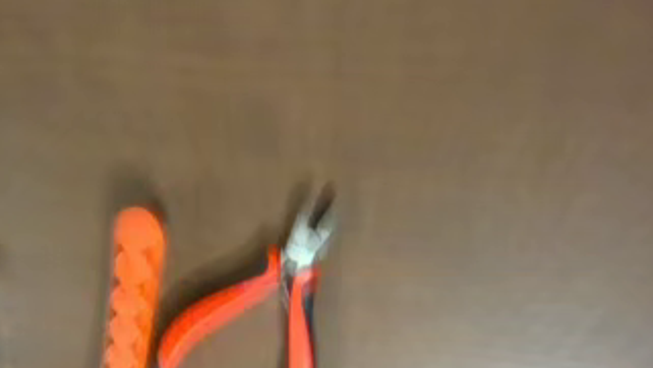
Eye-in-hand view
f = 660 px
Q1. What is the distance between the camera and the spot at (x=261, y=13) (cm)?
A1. It's roughly 25.9 cm from the lens.

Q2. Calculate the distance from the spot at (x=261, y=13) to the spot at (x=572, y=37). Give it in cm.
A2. Roughly 11.2 cm in a straight line.

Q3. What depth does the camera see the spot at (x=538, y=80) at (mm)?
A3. Its depth is about 258 mm.

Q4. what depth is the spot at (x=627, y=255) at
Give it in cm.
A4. About 26.4 cm.

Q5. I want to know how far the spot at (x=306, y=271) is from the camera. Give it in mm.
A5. The depth is 265 mm.

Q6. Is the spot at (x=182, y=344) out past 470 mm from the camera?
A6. no

